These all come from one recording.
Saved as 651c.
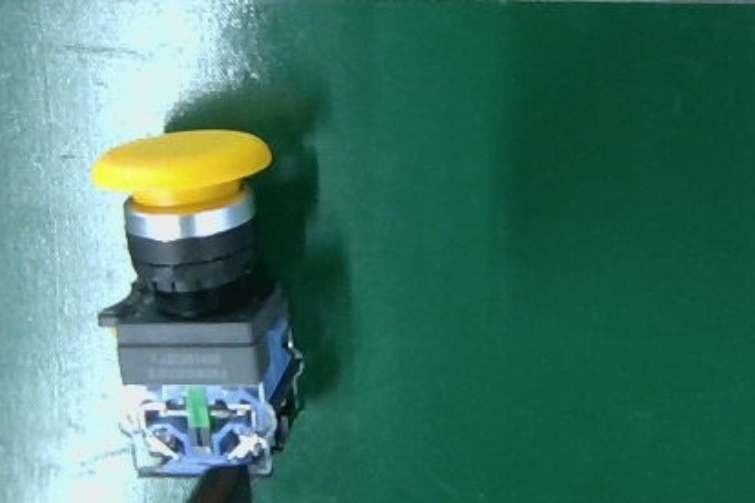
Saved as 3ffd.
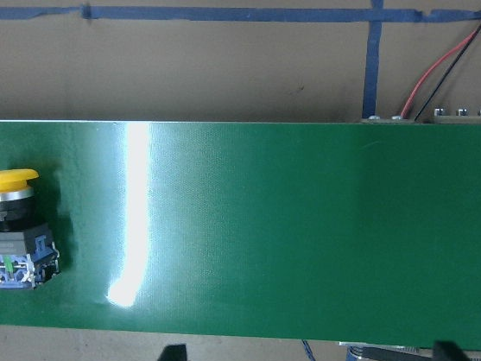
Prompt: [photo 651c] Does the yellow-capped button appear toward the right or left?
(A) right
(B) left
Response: (B) left

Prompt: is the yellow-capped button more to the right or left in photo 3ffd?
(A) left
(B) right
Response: (A) left

